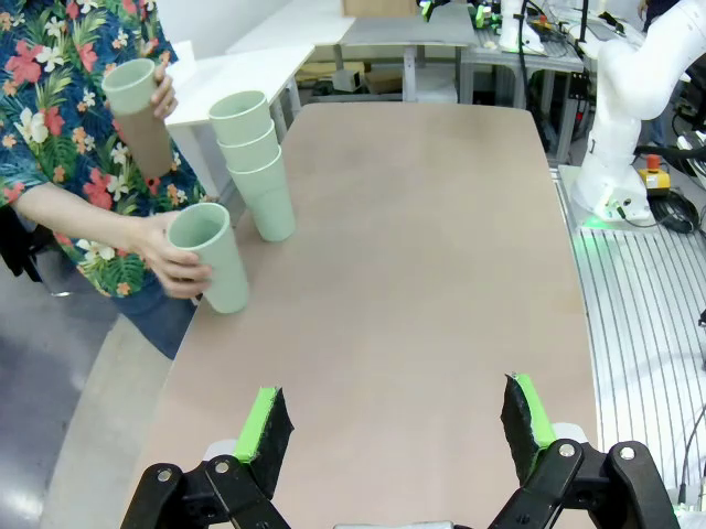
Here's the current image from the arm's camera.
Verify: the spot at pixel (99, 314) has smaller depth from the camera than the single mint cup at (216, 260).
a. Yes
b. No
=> b
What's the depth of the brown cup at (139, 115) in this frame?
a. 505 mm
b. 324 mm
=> a
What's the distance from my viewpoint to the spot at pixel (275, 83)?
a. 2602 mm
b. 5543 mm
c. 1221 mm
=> c
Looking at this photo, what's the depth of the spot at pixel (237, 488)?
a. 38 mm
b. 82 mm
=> b
